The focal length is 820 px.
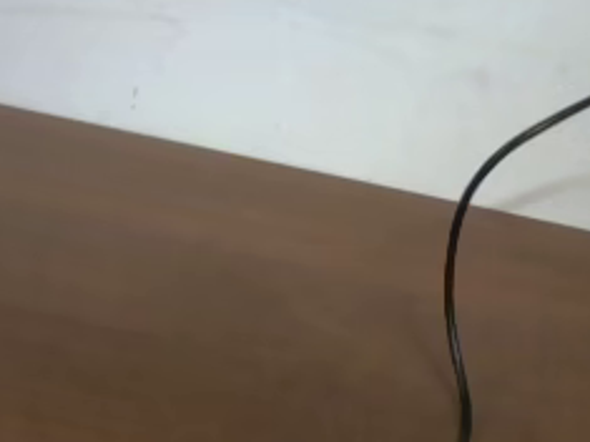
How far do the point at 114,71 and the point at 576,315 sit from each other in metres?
0.412

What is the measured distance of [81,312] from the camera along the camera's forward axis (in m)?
0.459

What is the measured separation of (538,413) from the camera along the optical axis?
394 millimetres

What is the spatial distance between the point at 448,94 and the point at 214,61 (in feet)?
0.597

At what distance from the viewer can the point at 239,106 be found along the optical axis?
0.667 metres

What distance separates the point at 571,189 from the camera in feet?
1.966

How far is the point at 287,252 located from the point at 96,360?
0.157 m

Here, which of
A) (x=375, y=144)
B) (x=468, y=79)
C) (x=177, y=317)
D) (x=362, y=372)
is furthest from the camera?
(x=375, y=144)

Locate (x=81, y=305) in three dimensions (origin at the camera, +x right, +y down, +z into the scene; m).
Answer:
(-0.111, 0.046, 0.467)

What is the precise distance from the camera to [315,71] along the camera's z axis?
0.635m

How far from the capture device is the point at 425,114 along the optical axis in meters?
0.617

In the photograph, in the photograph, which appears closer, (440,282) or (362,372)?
(362,372)

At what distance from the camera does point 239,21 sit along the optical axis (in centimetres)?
64.1

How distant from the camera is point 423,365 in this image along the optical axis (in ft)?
1.403

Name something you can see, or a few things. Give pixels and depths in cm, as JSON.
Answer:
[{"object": "looping charger", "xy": [453, 327], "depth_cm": 46.2}]

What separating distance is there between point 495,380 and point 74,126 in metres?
0.429

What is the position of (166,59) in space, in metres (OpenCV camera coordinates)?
(-0.093, -0.123, 0.673)

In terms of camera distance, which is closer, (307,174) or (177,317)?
(177,317)
